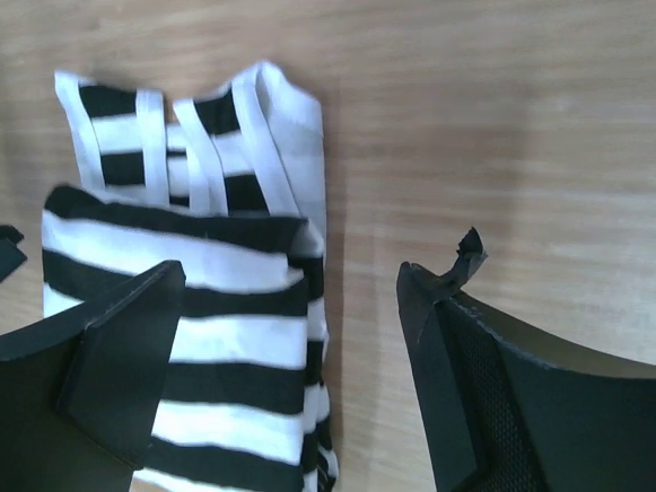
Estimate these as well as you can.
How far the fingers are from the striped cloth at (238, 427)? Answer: Distance is 0.080 m.
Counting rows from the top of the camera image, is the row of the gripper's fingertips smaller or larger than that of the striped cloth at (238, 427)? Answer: The row number is smaller for the gripper's fingertips.
